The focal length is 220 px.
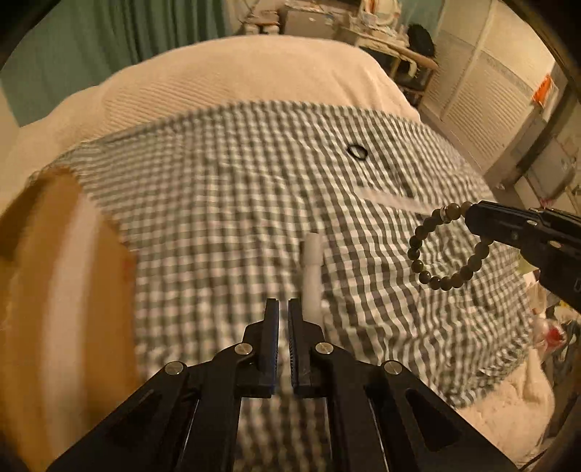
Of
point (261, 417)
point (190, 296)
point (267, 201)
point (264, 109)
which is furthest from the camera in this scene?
point (264, 109)

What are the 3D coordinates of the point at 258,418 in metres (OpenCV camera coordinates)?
(-0.022, 0.157, 0.163)

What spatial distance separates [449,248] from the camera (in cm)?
26.2

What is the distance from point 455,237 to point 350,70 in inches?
18.14

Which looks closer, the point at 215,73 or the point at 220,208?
the point at 220,208

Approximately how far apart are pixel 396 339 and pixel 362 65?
0.646 metres

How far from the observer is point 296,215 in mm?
265

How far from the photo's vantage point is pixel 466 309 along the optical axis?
0.228 meters

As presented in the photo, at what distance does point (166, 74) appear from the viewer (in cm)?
31.4

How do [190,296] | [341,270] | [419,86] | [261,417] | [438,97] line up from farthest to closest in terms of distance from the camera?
[438,97] > [419,86] > [341,270] > [190,296] > [261,417]

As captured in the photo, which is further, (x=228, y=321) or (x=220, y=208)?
(x=220, y=208)

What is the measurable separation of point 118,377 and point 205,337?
0.091 meters

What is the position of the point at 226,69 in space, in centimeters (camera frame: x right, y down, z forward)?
(-11.2, -36.0, 33.2)

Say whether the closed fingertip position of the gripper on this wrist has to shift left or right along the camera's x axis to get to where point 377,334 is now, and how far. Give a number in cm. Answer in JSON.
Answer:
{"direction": "right", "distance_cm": 9.2}

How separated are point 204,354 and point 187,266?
0.094m

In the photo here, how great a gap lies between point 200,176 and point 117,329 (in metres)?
0.211

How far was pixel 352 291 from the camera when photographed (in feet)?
0.739

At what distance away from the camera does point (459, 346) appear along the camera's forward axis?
196mm

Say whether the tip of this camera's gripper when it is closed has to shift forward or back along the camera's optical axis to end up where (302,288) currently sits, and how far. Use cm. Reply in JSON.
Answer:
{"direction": "forward", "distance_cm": 9.7}

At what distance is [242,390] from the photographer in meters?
0.067

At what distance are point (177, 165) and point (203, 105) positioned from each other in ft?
0.463

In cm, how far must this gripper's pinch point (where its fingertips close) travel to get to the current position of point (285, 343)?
8.1

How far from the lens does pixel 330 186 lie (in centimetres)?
28.7

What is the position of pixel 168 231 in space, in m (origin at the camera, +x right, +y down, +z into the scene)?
(-0.131, -0.020, 0.235)

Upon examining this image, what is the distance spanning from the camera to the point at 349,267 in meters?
0.235

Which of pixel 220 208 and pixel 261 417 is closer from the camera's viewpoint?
pixel 261 417

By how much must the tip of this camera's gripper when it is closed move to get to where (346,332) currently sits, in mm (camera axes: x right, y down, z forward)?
(62, 46, 69)
